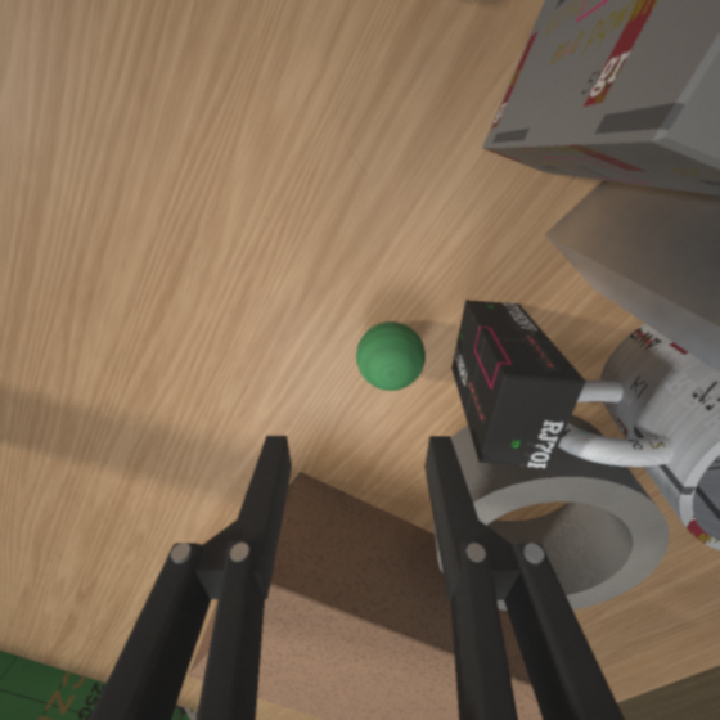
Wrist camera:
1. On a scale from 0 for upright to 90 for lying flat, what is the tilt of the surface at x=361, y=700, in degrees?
90 deg.
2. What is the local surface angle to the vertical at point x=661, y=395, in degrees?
5 deg.
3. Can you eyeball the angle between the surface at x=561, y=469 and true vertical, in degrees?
1 deg.
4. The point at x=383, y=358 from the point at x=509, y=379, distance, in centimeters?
6 centimetres.
